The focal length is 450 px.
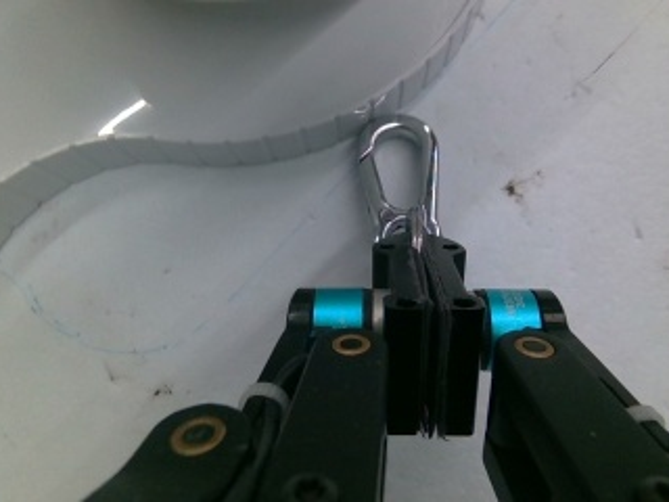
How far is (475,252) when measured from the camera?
0.128 m

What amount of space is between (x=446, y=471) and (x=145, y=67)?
13.7cm

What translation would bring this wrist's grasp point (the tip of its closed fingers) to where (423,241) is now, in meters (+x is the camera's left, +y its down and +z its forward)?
(-0.002, -0.009, -0.006)

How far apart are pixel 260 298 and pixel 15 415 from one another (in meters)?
0.072

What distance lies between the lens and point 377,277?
0.099 m

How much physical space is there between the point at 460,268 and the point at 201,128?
0.079 m

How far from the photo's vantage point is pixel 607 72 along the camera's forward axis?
0.136 meters

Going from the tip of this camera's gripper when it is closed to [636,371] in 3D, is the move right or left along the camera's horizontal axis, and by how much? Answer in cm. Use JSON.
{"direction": "right", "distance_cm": 6.5}

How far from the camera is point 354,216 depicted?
0.433ft

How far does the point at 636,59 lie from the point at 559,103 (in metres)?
0.031

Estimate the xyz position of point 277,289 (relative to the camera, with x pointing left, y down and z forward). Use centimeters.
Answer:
(1.6, 1.1, 13.0)

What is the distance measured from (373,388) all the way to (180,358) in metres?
0.081

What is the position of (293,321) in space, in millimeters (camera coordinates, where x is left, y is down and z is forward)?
(8, 13, 87)

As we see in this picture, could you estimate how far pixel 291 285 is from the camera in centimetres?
13.0

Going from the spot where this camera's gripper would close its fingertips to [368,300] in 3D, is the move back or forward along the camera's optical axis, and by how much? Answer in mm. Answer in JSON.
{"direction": "back", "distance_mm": 24}

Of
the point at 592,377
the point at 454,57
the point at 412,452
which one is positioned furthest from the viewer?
the point at 454,57

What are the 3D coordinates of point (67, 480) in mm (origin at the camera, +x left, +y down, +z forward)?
(69, 60, 123)

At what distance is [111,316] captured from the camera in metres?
0.131

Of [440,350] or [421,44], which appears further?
[421,44]

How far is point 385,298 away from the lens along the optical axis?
0.271 ft

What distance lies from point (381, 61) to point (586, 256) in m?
0.081

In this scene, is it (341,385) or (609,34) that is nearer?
(341,385)

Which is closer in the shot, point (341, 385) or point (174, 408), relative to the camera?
point (341, 385)

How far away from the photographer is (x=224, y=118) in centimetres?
12.5

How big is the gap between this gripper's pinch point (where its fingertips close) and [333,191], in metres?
0.038

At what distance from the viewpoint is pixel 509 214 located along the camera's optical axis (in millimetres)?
130

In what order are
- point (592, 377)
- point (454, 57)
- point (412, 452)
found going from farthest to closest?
point (454, 57) > point (412, 452) > point (592, 377)
